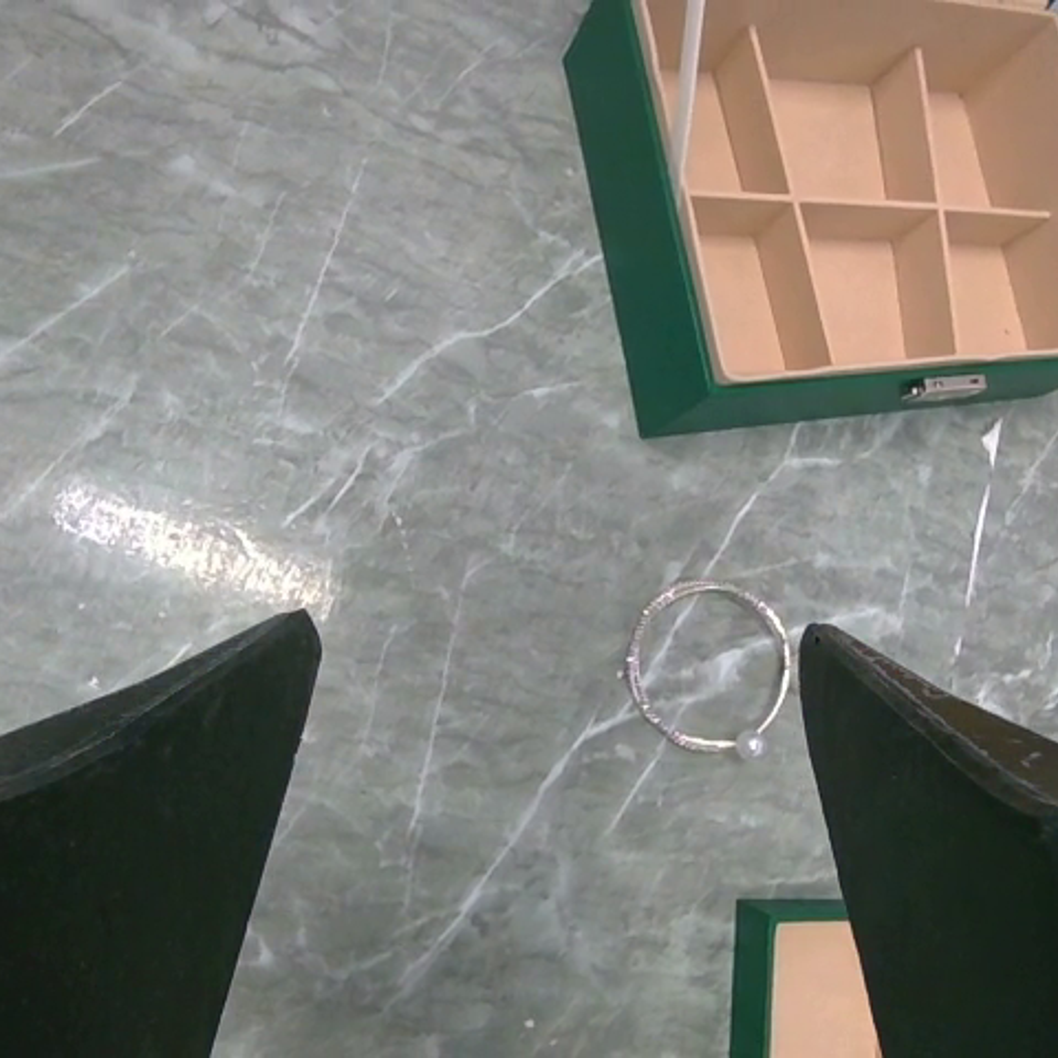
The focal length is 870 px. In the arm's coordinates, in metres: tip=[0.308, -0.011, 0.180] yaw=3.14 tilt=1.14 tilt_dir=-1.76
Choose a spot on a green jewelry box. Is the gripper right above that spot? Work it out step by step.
Green jewelry box: pixel (887, 241)
Where the gripper would land: (389, 682)
Error right in the picture ≈ 0.220 m
Error up in the picture ≈ 0.215 m
Picture right, in the arm's axes = (cos(yaw), sin(yaw)) = (cos(3.14), sin(3.14)) = (-1.000, 0.002)
Picture up, in the arm's axes = (-sin(yaw), cos(yaw)) = (-0.002, -1.000)
Move = error right × picture right + error up × picture up = 0.220 × (-1.000, 0.002) + 0.215 × (-0.002, -1.000) = (-0.220, -0.215) m
Target = tip + move = (0.308, -0.011) + (-0.220, -0.215) = (0.088, -0.226) m
Length of the move = √((-0.220)² + (-0.215)²) = 0.308 m
Lined up (within 0.02 m)? 0.308 ≥ 0.02, so no
